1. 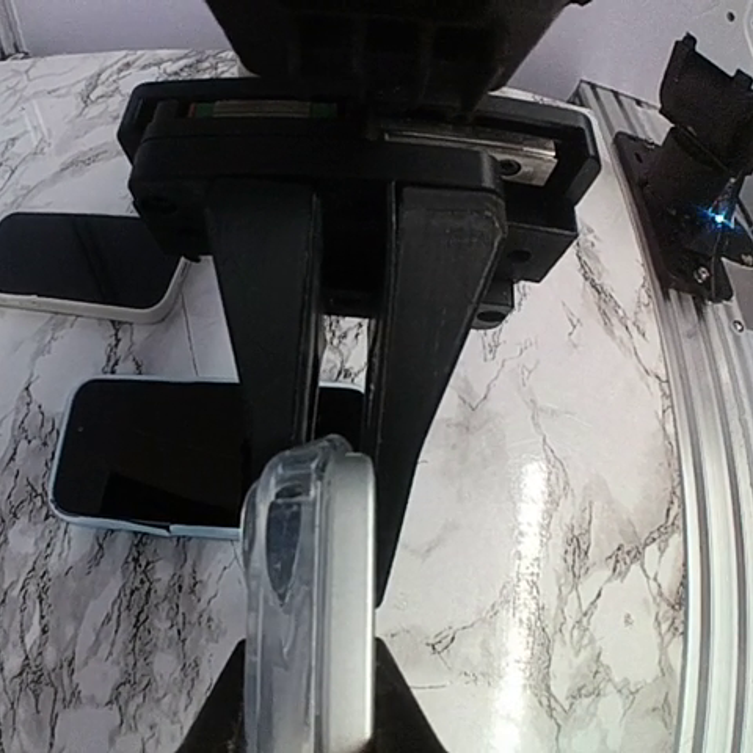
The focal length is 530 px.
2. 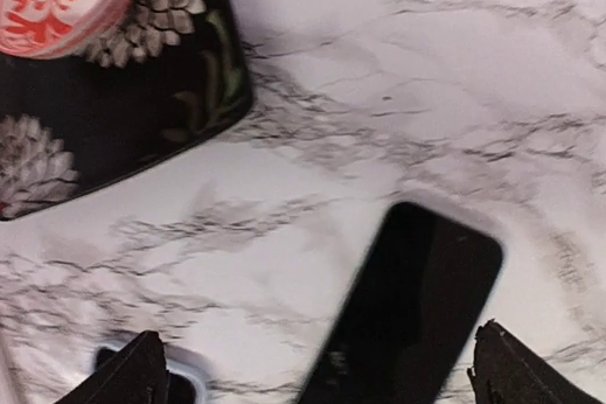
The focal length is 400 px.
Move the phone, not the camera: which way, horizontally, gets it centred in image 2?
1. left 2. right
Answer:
1
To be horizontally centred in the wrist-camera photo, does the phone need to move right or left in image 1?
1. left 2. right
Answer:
2
